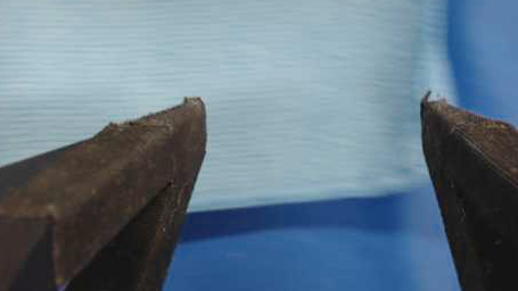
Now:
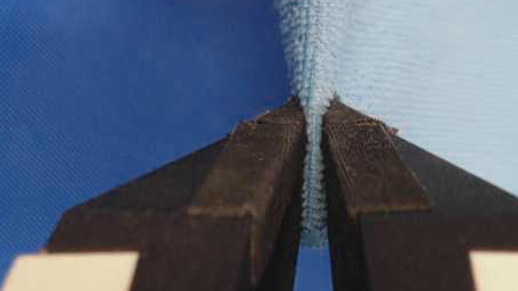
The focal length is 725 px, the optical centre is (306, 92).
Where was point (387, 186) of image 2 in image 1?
on the gripper
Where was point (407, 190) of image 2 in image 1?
on the gripper
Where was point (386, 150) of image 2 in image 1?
on the gripper
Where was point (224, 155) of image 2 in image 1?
on the gripper
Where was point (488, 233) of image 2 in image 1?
on the gripper
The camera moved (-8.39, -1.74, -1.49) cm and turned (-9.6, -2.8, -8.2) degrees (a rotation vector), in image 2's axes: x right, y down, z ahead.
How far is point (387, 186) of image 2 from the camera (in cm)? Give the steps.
Match in image 1: it moves with the camera, so can't triangulate
Depth by eye: about 9.1 cm
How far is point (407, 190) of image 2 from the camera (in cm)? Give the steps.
Match in image 1: it moves with the camera, so can't triangulate
Depth by eye: about 9.0 cm
